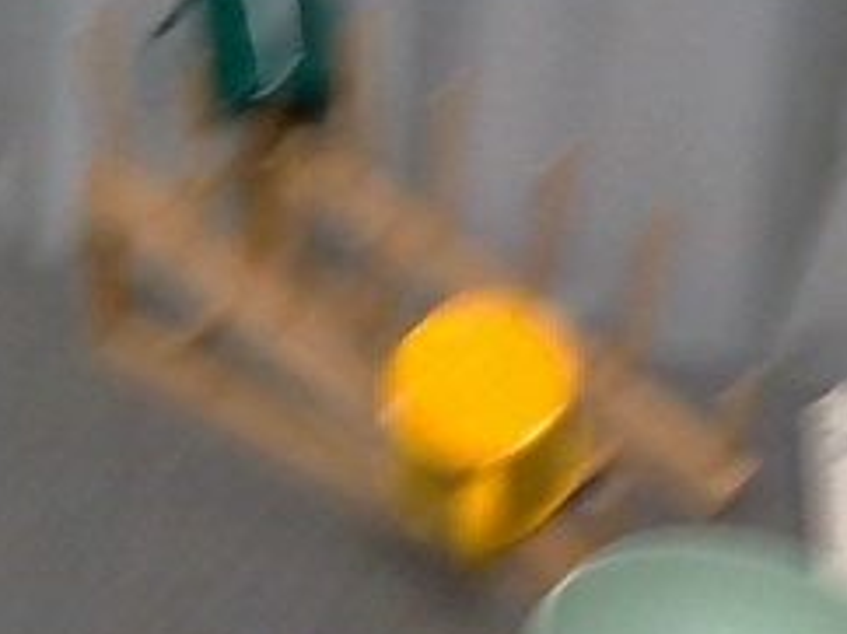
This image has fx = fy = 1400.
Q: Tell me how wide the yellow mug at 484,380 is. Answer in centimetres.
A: I'd say 7.2 cm.
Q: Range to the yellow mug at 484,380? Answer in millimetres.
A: Its depth is about 509 mm.
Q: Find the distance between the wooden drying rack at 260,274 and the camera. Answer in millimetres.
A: 648 mm, roughly.
